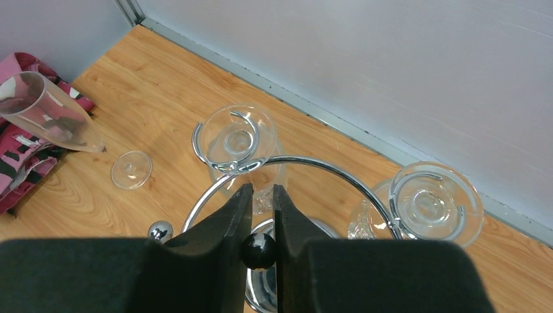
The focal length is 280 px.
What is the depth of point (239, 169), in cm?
19.4
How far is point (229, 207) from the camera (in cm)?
10.8
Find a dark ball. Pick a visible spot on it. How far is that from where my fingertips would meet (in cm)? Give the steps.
Where the fingertips would meet: pixel (262, 191), depth ≈ 14.9 cm
Dark ball: pixel (258, 251), depth ≈ 9.9 cm
Ahead = object depth - fingertip depth = 9.9 - 14.9 = -5.0 cm
Right of the fingertips ≈ 0.1 cm
Down from the fingertips ≈ 1.4 cm
Total distance = sqrt(ahead^2 + right^2 + down^2) = sqrt((-5.0)^2 + 0.1^2 + 1.4^2) = 5.2 cm
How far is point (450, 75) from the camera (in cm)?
30.2
